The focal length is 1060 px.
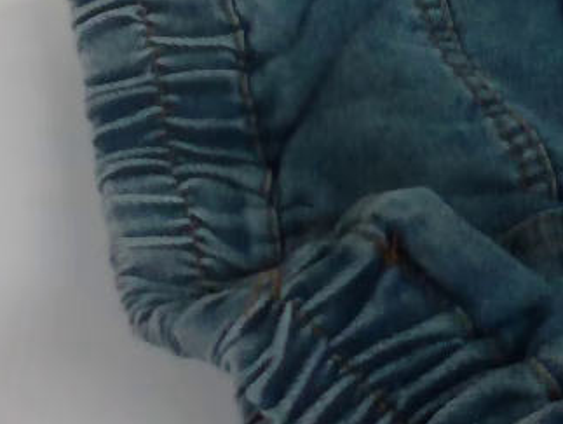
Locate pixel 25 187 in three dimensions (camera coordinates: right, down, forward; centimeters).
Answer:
(-6.6, -0.7, 28.3)

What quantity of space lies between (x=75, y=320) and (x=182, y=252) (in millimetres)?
33

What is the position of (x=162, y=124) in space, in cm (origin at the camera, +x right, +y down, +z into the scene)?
(-3.0, -2.2, 27.1)

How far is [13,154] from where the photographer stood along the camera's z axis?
286 millimetres

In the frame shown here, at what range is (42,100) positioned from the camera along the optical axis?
290 mm

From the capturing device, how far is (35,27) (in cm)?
29.7

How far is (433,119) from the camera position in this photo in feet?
0.87

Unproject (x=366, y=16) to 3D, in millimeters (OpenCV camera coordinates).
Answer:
(22, -51, 275)

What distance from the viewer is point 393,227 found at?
0.23 metres

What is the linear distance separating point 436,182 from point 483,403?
6.0cm

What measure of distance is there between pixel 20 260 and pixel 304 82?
8.5 cm

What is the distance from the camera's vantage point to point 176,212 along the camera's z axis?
265mm

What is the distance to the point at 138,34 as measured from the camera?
273 millimetres

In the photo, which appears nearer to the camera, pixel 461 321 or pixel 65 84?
pixel 461 321

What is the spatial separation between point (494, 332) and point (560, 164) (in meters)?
0.06

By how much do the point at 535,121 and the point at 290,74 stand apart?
64 mm

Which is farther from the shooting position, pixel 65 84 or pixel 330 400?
pixel 65 84

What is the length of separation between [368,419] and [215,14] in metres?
0.11

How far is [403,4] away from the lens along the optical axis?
276mm

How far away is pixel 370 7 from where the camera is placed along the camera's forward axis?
276 millimetres
